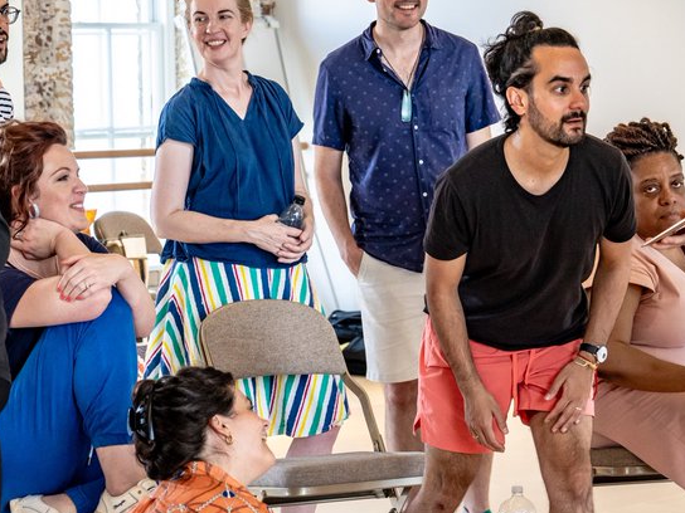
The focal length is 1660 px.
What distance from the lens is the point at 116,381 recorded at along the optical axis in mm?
3837

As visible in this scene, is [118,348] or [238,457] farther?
[118,348]

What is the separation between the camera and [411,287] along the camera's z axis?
16.6ft

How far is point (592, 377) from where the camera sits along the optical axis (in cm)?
388

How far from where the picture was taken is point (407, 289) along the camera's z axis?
5065 millimetres

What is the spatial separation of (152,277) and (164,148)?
11.9 ft

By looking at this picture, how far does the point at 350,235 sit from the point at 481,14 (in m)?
4.99

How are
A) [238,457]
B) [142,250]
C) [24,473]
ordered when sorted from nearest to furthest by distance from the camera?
[238,457]
[24,473]
[142,250]

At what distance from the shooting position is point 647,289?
440 cm

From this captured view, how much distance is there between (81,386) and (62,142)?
62 cm

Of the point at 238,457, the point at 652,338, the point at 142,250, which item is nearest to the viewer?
the point at 238,457

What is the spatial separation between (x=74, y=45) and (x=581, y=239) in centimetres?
788

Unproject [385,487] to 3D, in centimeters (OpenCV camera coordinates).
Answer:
(11, 58, 417)

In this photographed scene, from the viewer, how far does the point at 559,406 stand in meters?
3.86

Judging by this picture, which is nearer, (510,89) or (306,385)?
(510,89)

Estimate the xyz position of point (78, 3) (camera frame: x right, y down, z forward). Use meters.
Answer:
(-1.79, -1.72, 11.27)

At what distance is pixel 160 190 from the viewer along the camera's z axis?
4.50 meters

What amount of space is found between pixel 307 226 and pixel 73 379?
1.04 m

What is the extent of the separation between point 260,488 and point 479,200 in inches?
35.6

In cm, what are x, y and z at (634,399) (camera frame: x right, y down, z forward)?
(76, 37, 436)

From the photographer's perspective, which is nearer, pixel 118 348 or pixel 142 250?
pixel 118 348

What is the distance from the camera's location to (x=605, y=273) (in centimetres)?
392

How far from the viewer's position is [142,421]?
9.62ft
